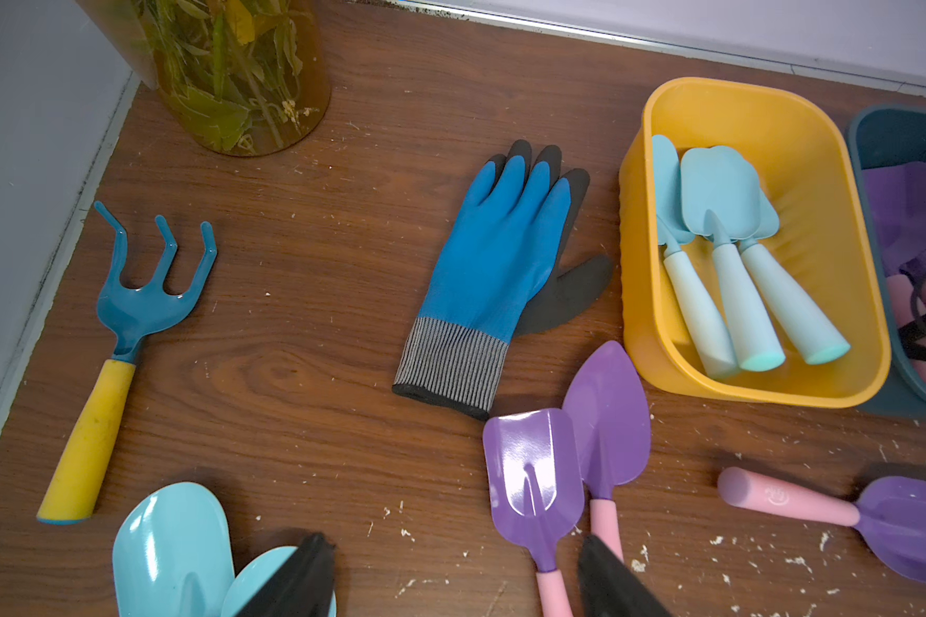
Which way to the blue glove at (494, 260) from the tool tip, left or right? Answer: right
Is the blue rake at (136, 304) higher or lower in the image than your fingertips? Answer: higher
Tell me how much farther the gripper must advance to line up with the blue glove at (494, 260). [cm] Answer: 22.8 centimetres
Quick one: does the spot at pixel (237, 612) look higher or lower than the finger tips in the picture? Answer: lower
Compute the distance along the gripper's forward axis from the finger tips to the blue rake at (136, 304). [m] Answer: 0.200 metres
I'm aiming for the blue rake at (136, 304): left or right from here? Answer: left
